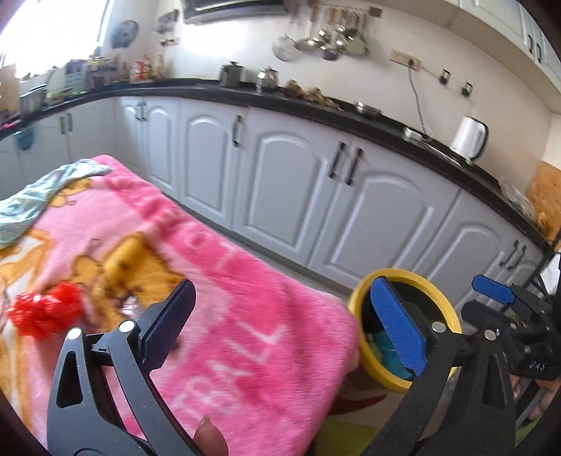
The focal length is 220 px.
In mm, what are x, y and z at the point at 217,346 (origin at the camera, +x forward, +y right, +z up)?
(191, -66, -128)

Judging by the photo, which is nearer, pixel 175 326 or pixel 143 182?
pixel 175 326

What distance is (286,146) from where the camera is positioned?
2.357 ft

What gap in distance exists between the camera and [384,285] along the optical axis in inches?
3.88

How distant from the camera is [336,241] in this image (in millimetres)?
812

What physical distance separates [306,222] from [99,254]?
70.5 centimetres

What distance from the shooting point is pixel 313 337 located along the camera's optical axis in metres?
0.22

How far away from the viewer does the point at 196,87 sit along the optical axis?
2.558ft

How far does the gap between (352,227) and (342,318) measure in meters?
0.55

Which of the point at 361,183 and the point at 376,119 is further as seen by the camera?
the point at 376,119

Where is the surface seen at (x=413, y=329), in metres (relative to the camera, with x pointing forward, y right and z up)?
(0.068, 0.054, -0.043)

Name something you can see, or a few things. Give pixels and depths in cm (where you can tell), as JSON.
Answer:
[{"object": "pink blanket", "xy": [217, 281], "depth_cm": 26.1}, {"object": "pale green cloth", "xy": [38, 196]}, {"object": "yellow-rimmed trash bin", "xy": [357, 309]}, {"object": "white kettle", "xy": [467, 139]}, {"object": "black counter", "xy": [367, 119]}, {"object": "red crumpled wrapper", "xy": [42, 312]}]

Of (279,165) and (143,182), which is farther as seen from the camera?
(279,165)

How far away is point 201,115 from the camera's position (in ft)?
2.65

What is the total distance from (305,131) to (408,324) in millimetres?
685

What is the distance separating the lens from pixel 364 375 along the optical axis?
297 millimetres

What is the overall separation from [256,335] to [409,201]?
0.62 metres

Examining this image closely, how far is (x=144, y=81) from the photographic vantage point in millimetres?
990
